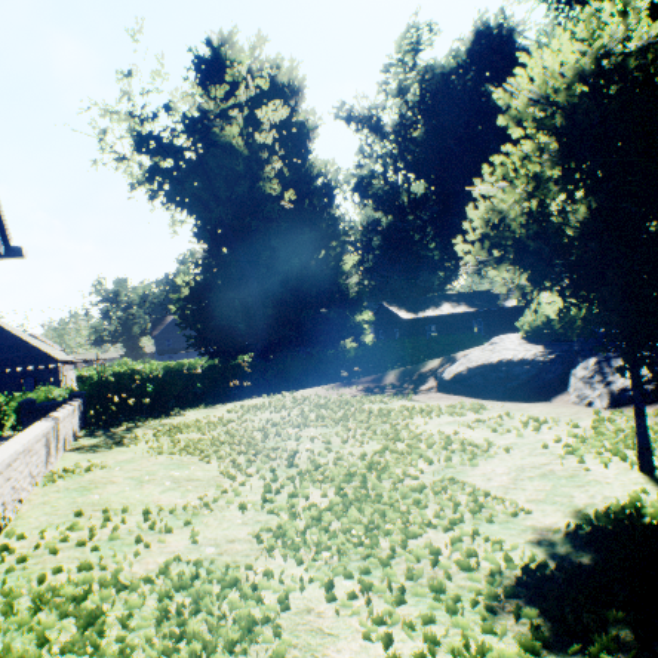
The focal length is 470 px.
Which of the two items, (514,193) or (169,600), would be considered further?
(514,193)

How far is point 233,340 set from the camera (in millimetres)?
30815

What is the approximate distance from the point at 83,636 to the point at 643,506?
15.5 feet

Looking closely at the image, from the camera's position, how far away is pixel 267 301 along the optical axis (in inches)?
1127

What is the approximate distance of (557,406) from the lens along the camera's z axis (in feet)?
32.0

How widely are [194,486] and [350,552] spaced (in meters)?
3.13

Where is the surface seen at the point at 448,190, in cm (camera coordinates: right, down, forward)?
(992, -1175, 4113)

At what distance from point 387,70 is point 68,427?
40598 millimetres

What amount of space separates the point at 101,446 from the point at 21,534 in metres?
5.63

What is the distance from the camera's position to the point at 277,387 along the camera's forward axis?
85.2 ft

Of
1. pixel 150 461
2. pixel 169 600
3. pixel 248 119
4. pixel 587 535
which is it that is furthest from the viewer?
pixel 248 119

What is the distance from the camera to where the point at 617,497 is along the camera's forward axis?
496 centimetres

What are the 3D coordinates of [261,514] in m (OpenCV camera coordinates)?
(-0.78, 2.11, 5.34)

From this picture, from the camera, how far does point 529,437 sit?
24.9ft

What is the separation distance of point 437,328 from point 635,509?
44.6 m

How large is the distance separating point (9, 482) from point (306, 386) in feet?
67.6

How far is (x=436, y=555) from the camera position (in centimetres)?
391

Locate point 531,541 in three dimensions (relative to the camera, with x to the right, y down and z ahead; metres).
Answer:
(1.69, 1.80, 4.16)

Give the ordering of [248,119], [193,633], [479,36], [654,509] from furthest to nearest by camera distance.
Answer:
[479,36] > [248,119] > [654,509] > [193,633]

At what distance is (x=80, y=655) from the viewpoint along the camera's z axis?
2859 mm

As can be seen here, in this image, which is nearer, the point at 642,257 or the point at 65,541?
the point at 65,541

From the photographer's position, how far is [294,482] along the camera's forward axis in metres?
6.38

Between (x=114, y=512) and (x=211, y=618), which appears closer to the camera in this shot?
(x=211, y=618)
